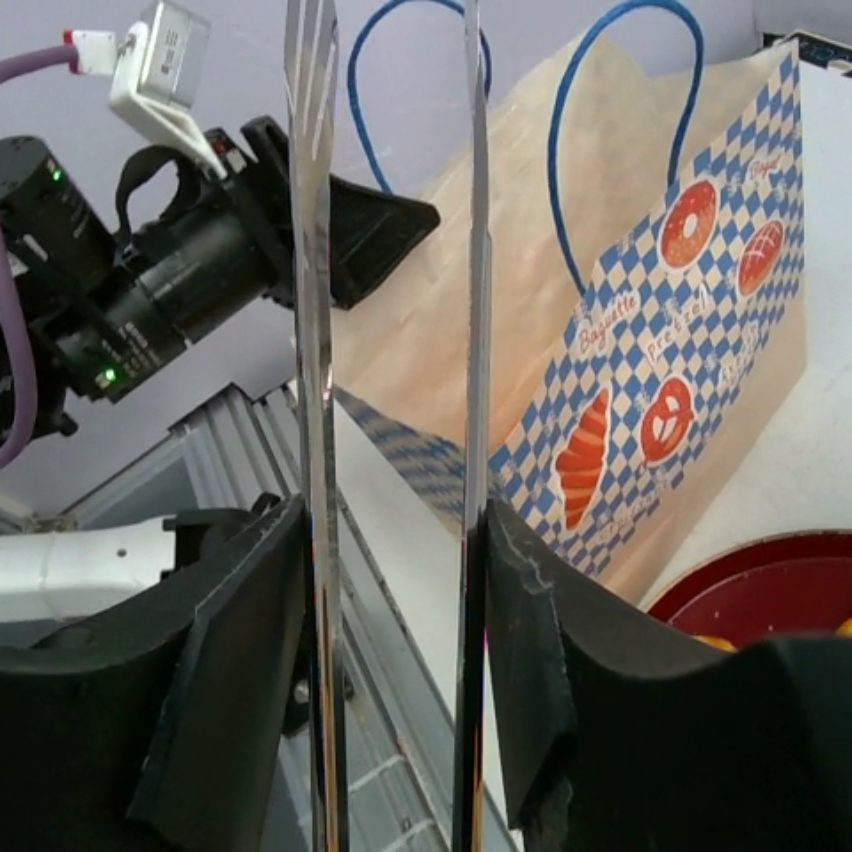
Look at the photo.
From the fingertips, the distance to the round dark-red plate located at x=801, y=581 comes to 16.6 inches.
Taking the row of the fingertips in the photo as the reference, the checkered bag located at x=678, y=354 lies above it.
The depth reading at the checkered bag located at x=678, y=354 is 15.2 inches.
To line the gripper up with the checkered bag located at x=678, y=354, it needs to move 5.7 inches right.
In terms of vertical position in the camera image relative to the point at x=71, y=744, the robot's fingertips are further up.
